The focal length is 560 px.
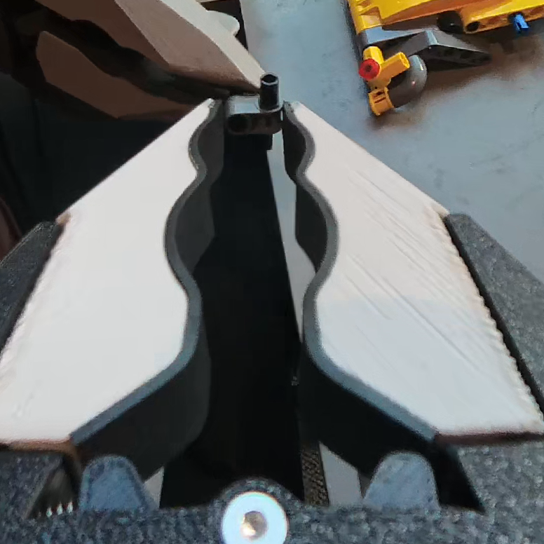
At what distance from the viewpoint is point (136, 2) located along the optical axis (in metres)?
0.14

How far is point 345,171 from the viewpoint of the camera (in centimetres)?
10.7

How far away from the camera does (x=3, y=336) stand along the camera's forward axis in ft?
0.25

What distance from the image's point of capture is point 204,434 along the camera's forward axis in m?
0.19

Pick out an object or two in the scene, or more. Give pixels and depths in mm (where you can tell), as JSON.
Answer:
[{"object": "short black pin", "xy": [269, 83], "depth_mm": 137}, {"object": "grey table", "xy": [533, 257]}]

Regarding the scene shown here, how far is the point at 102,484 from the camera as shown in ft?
0.21

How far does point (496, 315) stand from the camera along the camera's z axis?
0.267 feet

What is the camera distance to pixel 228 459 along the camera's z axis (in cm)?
18.8

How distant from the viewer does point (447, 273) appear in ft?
0.29
